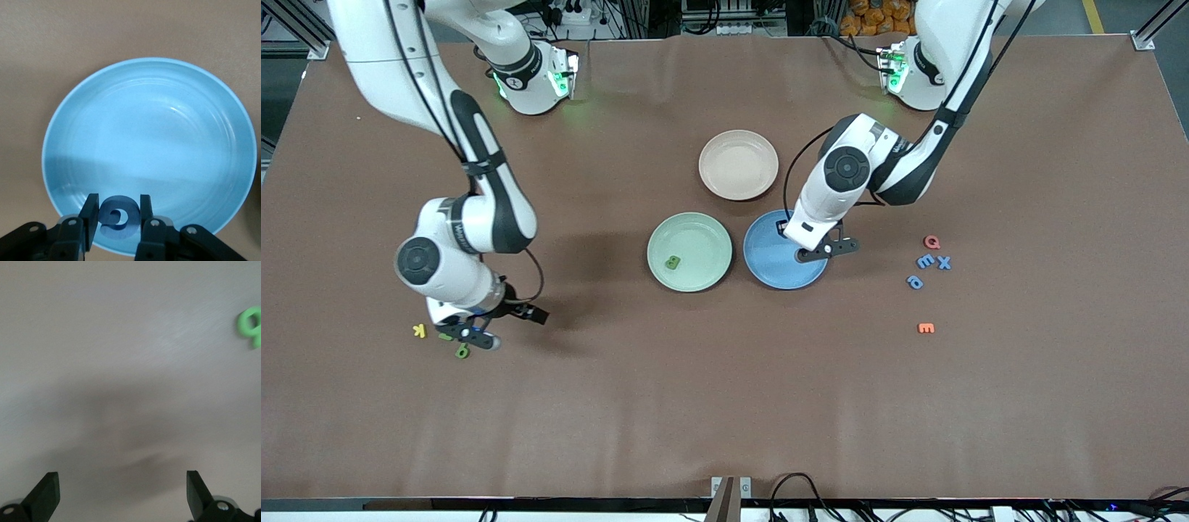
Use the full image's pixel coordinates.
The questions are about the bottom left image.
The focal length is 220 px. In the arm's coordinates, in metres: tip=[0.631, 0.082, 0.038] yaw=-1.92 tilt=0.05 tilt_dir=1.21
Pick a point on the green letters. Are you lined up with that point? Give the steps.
Green letters: at (256, 327)
Where the gripper would land: (128, 452)
Error right in the picture ≈ 0.115 m
Error up in the picture ≈ 0.115 m
Picture right, in the arm's axes = (cos(yaw), sin(yaw)) = (cos(-1.92), sin(-1.92)) = (-0.342, -0.940)
Picture up, in the arm's axes = (-sin(yaw), cos(yaw)) = (0.940, -0.342)
Move = error right × picture right + error up × picture up = 0.115 × (-0.342, -0.940) + 0.115 × (0.940, -0.342) = (0.069, -0.147) m
Goal = tip + move = (0.631, 0.082) + (0.069, -0.147) = (0.700, -0.065) m
Length of the move = √(0.069² + (-0.147)²) = 0.162 m
Lined up (within 0.02 m)? 0.162 ≥ 0.02, so no
